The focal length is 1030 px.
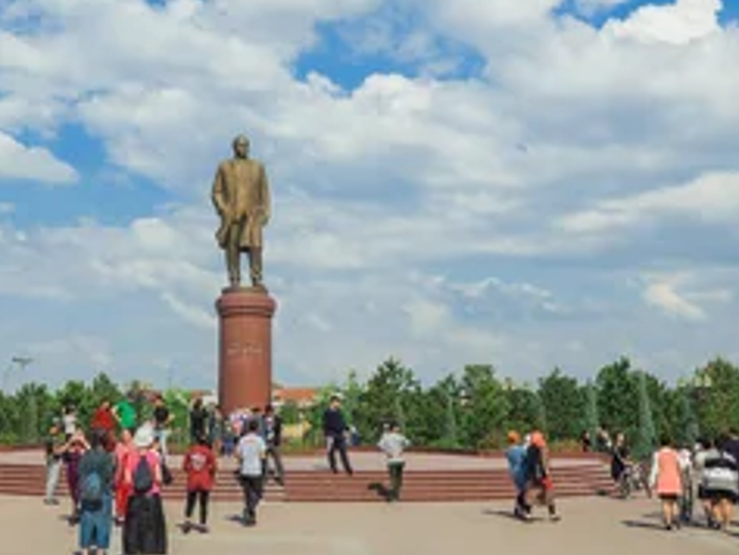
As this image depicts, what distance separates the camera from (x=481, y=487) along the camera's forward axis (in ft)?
83.4

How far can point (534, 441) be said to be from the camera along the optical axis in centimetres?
2020

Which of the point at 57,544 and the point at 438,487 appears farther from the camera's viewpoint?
the point at 438,487

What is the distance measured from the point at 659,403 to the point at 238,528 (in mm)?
37863

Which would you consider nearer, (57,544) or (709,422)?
(57,544)

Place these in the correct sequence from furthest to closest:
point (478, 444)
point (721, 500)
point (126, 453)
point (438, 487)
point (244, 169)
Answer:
point (478, 444) → point (244, 169) → point (438, 487) → point (721, 500) → point (126, 453)

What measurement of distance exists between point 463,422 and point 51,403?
19405mm

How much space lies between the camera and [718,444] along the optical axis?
21622 mm

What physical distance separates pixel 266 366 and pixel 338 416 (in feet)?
12.7

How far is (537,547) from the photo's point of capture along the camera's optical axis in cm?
1652

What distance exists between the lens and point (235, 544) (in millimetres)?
15880

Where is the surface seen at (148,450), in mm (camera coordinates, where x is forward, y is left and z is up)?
(13438, 2904, -2236)

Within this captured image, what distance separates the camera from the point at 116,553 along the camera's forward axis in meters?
14.7

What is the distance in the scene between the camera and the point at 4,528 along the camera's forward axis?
56.1 feet

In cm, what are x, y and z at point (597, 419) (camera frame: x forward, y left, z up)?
(4915, -989, -620)

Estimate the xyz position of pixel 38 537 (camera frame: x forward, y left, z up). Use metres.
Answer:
(16.03, 5.17, -4.04)

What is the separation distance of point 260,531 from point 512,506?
25.1 ft

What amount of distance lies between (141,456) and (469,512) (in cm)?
990

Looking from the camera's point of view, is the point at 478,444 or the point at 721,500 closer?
the point at 721,500

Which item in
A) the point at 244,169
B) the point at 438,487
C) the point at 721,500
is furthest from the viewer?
the point at 244,169

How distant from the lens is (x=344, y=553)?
49.4ft

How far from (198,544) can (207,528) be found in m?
1.98

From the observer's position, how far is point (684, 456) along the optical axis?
2240 cm
